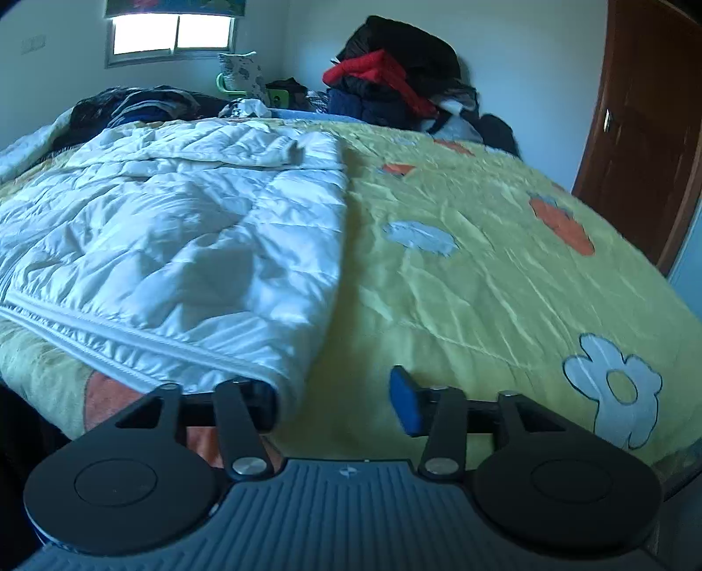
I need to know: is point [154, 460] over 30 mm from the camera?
yes
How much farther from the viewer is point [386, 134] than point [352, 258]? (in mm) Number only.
527
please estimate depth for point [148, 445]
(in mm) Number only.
55
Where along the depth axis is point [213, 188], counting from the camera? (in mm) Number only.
289
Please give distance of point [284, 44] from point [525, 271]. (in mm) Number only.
3198
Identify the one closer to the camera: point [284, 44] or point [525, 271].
point [525, 271]
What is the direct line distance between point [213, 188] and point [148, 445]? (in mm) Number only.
285
